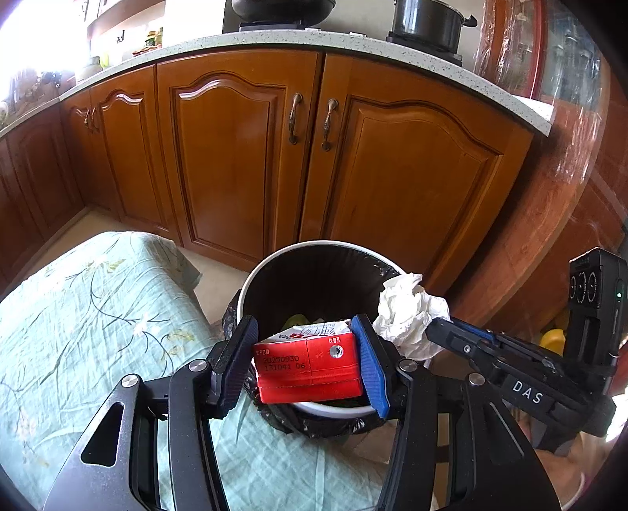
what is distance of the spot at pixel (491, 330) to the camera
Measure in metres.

Approximately 0.435 metres.

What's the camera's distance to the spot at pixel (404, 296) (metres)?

It's 0.182 metres away.

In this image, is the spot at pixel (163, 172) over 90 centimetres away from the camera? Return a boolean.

false

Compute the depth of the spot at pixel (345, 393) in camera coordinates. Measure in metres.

The spot at pixel (345, 393) sits about 0.095 metres away.

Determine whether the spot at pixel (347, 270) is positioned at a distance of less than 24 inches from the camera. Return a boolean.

true

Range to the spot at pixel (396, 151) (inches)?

I'd estimate 16.6 inches.

